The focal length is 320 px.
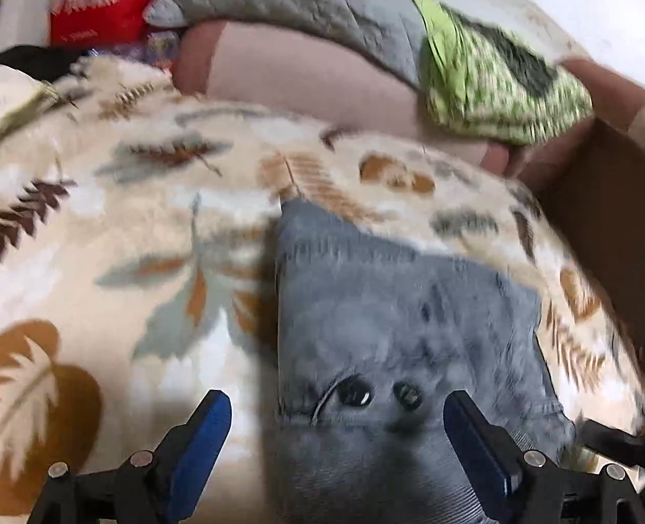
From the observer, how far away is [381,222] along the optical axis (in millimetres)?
333

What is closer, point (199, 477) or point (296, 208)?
point (199, 477)

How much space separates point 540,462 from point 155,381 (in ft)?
0.570

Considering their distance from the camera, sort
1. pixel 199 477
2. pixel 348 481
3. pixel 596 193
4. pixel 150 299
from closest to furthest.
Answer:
pixel 199 477
pixel 348 481
pixel 150 299
pixel 596 193

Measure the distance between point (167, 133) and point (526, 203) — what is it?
717 millimetres

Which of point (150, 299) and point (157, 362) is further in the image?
point (150, 299)

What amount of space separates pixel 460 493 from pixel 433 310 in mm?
108

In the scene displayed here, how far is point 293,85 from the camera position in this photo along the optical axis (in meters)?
0.548

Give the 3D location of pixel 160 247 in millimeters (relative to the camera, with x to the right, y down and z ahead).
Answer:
(-121, -14, 215)

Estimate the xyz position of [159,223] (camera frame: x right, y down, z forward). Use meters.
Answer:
(-0.131, -0.034, 0.230)

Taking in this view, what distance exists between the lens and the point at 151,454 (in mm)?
64

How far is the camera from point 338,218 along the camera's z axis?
0.236 meters

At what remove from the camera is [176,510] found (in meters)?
0.054

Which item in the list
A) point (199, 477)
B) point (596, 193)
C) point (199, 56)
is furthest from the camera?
point (596, 193)

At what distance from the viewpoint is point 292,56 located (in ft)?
1.703

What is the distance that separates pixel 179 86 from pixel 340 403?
649 millimetres

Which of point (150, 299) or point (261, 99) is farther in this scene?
point (261, 99)

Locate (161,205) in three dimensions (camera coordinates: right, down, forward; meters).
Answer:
(-0.137, -0.052, 0.245)

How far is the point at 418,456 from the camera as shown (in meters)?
0.119

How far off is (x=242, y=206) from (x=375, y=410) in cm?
21.0

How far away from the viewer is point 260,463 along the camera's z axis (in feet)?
0.434

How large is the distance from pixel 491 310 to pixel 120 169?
1.174 ft

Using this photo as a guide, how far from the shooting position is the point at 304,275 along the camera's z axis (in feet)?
0.586
